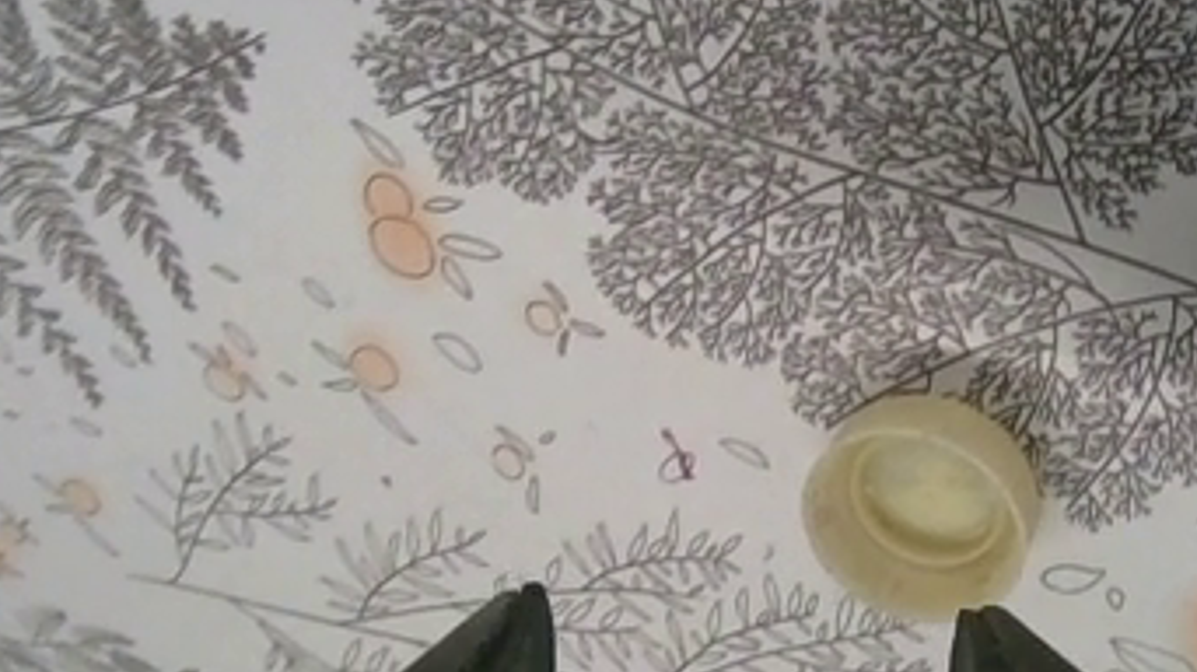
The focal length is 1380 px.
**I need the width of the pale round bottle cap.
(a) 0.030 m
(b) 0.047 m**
(a)

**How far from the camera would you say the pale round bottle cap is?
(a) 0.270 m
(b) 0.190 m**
(b)

